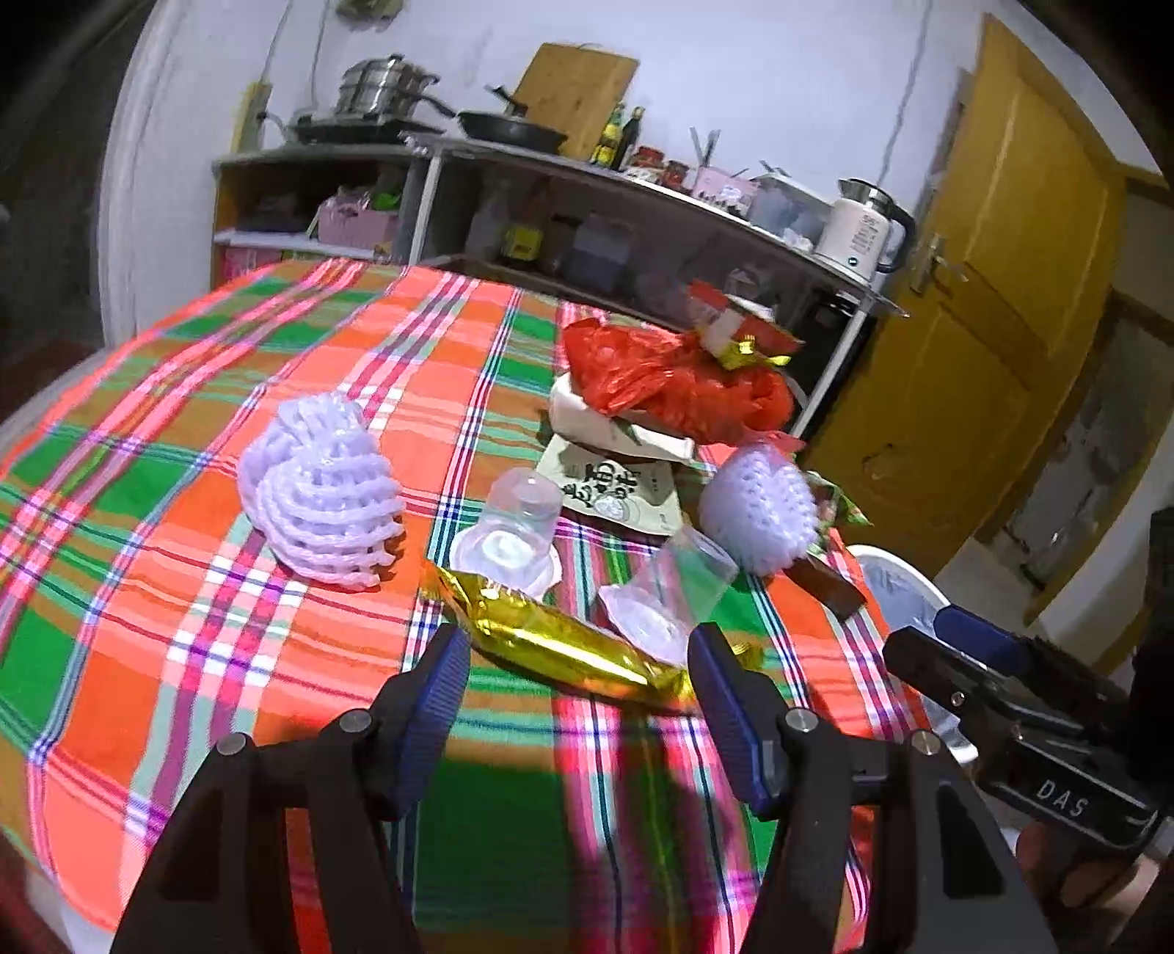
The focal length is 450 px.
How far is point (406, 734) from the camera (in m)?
0.072
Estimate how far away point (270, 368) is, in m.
0.237
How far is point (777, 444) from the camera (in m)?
0.218
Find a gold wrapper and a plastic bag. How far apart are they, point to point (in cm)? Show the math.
Gold wrapper: pixel (511, 627), depth ≈ 13.9 cm
Plastic bag: pixel (621, 369), depth ≈ 20.1 cm
Offset across the image ≈ 11.1 cm
Depth offset = 20.1 − 13.9 = 6.2 cm
Total distance = √(offset across the image² + depth offset²) = √(11.1² + 6.2²) = 12.7 cm
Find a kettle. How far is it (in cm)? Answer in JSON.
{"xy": [862, 216], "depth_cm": 65.5}
